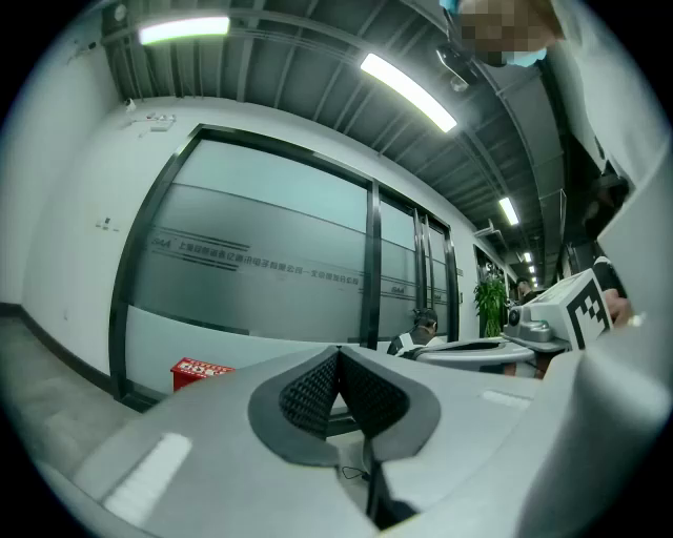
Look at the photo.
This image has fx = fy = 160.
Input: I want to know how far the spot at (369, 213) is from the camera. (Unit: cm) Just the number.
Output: 160
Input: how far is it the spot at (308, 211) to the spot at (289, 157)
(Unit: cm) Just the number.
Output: 67
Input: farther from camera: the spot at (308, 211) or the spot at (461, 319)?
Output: spot at (461, 319)
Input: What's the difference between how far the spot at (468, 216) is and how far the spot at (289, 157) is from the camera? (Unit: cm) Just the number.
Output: 146
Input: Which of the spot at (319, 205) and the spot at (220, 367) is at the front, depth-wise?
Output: spot at (220, 367)
